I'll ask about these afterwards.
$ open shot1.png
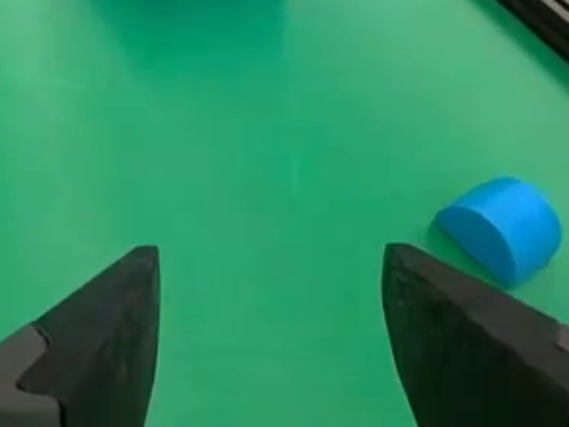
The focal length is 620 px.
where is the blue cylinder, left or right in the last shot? right
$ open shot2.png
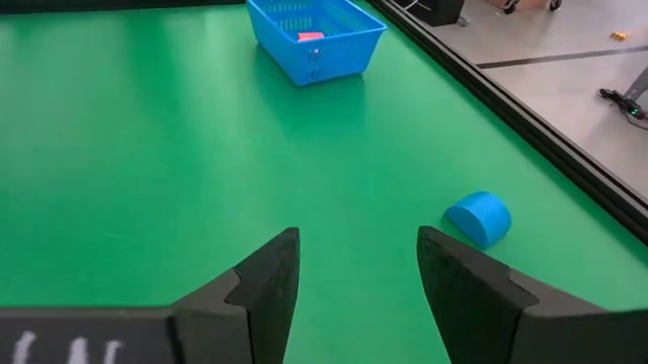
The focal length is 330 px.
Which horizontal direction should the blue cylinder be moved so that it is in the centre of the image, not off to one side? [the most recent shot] left
